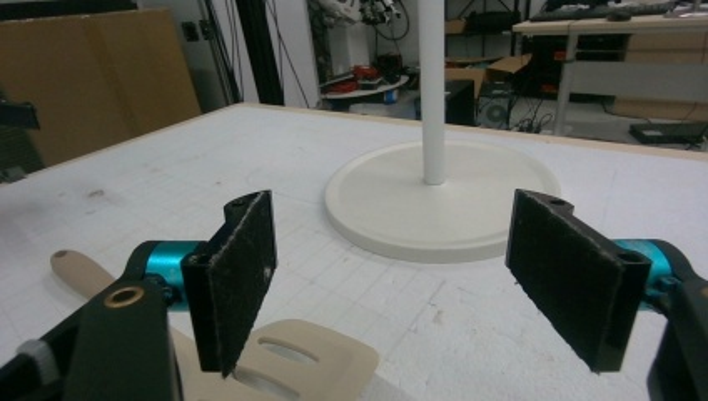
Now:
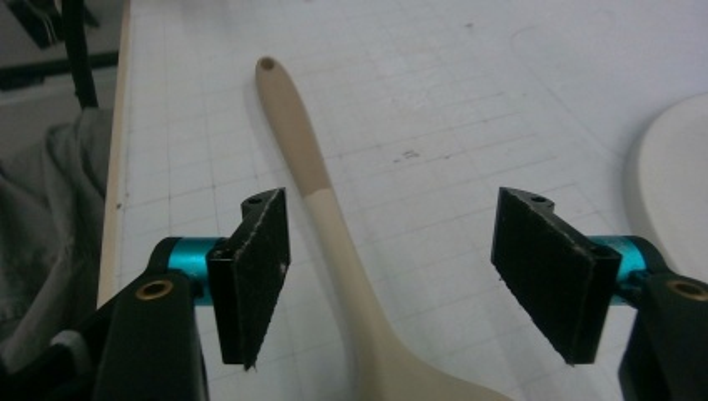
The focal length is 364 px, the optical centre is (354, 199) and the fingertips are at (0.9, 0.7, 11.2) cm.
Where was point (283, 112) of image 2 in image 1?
[82, 273]
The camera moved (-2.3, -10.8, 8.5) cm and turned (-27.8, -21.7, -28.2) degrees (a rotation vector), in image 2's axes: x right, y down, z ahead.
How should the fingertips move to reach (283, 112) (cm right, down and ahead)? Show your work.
Same point in image 1: (82, 273)
Lens distortion: small
With the camera's turn undone = (82, 273) rotated by (27.8, 21.7, 28.2) degrees = (278, 4)
Parallax in y = 4 − 112 = -108 px
Pixels from centre = 4 − 199 = -195 px
Depth = (focal length × move down − pixels from centre × move ahead) ÷ parallax = (364 × (-10.8) − (-195) × 8.5) ÷ (-108) = (-3931.2 − (-1657.5)) ÷ (-108) = -2273.7 ÷ (-108) = 21.1 cm
Right of the camera = (x − centre x) × depth ÷ focal length = (283 − 354) × 21.1 ÷ 364 = -4.1 cm
Down from the camera = (y − centre y) × depth ÷ focal length = (112 − 199) × 21.1 ÷ 364 = -5.0 cm
Offset = (right, down, depth) − fingertips = (-4.1, -5.0, 21.1) − (0.9, 0.7, 11.2) = (-5.0, -5.7, 9.9) cm
Between the fingers? no
